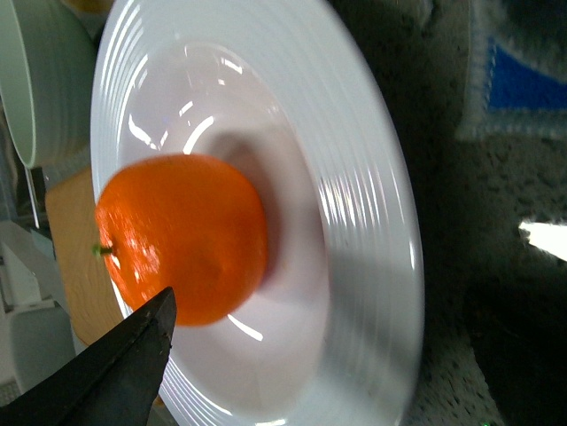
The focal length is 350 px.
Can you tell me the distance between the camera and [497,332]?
87mm

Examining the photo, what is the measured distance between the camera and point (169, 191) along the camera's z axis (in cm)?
12.5

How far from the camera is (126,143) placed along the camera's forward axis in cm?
19.9

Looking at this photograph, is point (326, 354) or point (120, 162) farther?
point (120, 162)

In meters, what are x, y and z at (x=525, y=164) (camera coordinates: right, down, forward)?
(0.058, -0.013, 0.083)

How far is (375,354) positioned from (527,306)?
40 millimetres

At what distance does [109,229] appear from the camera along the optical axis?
0.428ft

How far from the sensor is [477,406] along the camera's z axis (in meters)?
0.104

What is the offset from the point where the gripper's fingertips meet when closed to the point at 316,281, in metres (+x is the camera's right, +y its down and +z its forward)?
(0.005, 0.002, 0.034)

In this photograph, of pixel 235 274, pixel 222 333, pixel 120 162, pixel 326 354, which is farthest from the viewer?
pixel 120 162

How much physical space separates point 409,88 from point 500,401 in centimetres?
8.6

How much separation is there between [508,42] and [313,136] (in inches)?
1.83

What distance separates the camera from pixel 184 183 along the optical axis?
127mm

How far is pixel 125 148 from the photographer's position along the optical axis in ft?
0.658

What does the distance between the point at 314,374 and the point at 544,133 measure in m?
0.094

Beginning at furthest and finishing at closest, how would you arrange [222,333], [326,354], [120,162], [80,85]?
[80,85]
[120,162]
[222,333]
[326,354]

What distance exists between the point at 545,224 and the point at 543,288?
1.6cm

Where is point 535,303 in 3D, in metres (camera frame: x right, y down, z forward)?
(0.063, 0.021, 0.087)

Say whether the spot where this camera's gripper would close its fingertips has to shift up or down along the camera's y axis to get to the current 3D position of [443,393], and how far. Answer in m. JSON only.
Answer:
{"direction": "down", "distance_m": 0.034}

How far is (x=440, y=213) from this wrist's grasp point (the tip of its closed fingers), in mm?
44

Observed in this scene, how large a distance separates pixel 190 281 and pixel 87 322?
378mm

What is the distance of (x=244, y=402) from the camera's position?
0.155 meters

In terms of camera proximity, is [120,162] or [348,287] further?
[120,162]

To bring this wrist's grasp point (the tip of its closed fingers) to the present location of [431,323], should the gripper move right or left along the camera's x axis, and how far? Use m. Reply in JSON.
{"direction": "right", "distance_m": 0.038}

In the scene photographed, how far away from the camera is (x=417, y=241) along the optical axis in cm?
7.8

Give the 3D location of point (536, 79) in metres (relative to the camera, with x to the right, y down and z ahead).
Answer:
(0.052, -0.028, 0.072)
